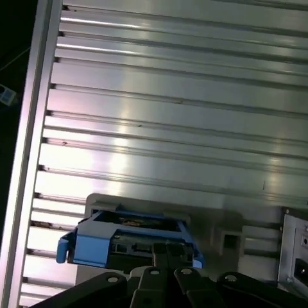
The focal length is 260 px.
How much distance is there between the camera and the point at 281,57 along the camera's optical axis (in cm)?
37.1

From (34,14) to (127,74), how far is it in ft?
3.784

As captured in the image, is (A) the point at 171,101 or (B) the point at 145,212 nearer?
(B) the point at 145,212

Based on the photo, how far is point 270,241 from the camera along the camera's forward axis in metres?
0.354

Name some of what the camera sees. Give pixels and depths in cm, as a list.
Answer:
- disk [133, 241]: 21.1 cm

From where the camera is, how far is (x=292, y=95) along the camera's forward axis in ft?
1.204

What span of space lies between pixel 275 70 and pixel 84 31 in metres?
0.286

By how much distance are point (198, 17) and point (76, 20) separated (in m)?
0.181

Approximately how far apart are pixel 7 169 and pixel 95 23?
1.035m

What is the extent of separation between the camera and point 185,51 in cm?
37.3

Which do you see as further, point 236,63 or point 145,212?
point 236,63

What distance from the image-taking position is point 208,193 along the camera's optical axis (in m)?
0.358

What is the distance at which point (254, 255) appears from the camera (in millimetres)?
353

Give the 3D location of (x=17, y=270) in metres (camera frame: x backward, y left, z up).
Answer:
(-0.352, 0.194, -0.165)

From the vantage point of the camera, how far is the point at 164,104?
36.7cm

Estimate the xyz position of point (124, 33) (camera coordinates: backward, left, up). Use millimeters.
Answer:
(-375, 43, 177)

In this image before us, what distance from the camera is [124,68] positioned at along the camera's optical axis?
1.221ft
